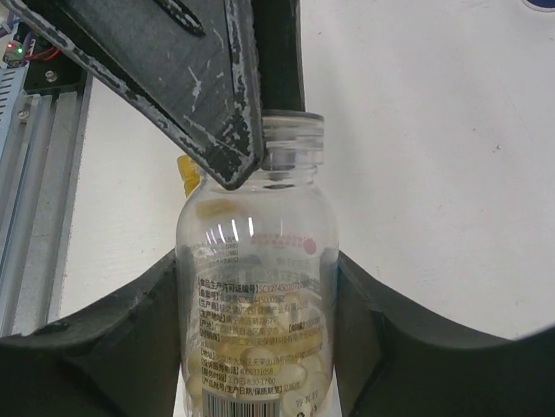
### Pixel (333, 56) is how far from the camera?
(a) 17.5 inches
(b) 8.8 inches
(c) 2.2 inches
(d) 4.4 inches
(a) 17.5 inches

### Out of pixel (96, 119) and pixel (239, 328), which is closer in?
(a) pixel (239, 328)
(b) pixel (96, 119)
(a) pixel (239, 328)

### Checking: how far is pixel (207, 108) from my camera right now?
(a) 1.8 inches
(b) 7.0 inches
(c) 3.6 inches
(d) 0.9 inches
(c) 3.6 inches

### Need depth of pixel (521, 64) from the camera.
(a) 36.6 inches
(b) 16.8 inches
(b) 16.8 inches

### How far away from the viewer does pixel (523, 16) sit?
(a) 18.3 inches
(b) 26.2 inches
(a) 18.3 inches

### What's the distance from my viewpoint to pixel (348, 301)?
(a) 4.3 inches
(b) 2.0 inches
(a) 4.3 inches

### In the actual world, pixel (333, 56) is how far from pixel (96, 119)?
(a) 10.8 inches
(b) 7.5 inches
(a) 10.8 inches

